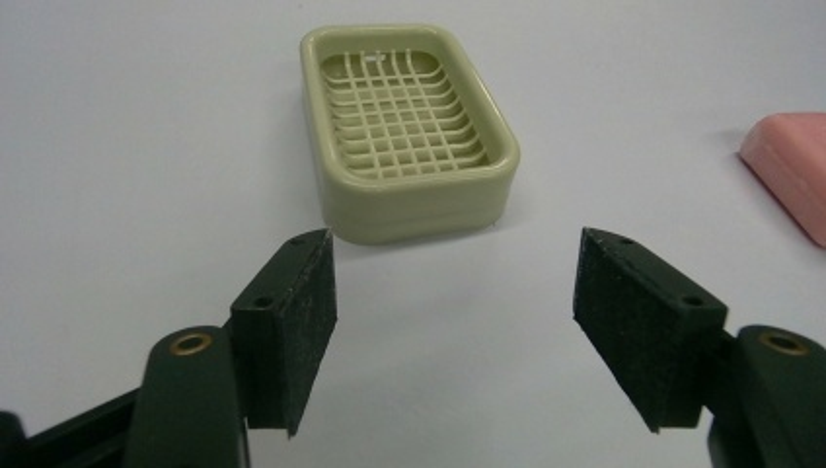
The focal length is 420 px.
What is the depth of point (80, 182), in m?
0.189
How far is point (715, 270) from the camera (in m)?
0.194
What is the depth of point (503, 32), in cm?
30.4
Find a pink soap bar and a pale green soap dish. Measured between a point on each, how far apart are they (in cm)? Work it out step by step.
Pink soap bar: at (784, 143), depth ≈ 21.8 cm
Pale green soap dish: at (417, 149), depth ≈ 19.9 cm
Offset in the image plane ≈ 19.1 cm
Depth offset = 21.8 - 19.9 = 1.9 cm
Total distance = √(offset in the image plane² + depth offset²) = √(19.1² + 1.9²) = 19.2 cm
